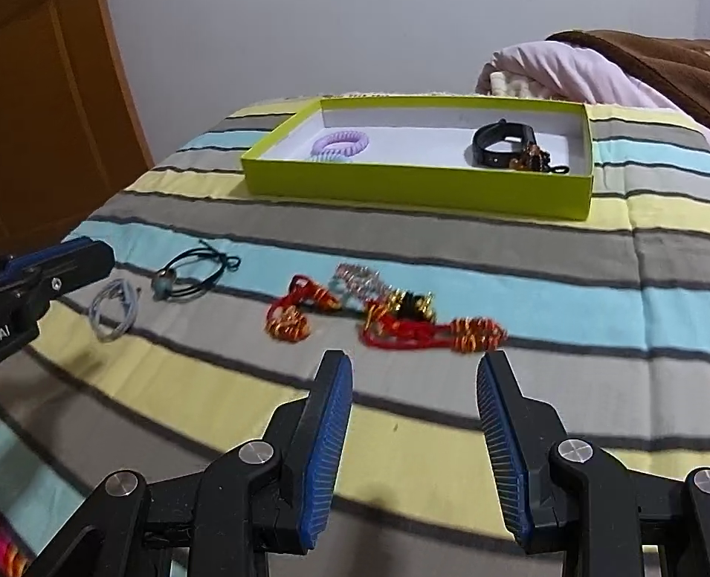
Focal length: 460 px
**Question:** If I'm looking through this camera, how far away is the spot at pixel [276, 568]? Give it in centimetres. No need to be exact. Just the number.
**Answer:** 15

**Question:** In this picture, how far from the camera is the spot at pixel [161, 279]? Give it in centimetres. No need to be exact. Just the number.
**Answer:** 30

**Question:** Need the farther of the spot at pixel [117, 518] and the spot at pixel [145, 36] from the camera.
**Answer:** spot at pixel [145, 36]

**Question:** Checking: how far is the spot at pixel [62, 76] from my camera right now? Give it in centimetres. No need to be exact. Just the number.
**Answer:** 91

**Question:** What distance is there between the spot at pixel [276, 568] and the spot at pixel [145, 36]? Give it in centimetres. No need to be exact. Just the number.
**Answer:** 148

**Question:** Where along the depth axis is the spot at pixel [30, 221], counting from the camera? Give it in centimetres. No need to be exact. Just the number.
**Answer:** 120

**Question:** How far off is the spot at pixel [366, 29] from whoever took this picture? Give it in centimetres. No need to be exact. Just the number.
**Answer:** 123

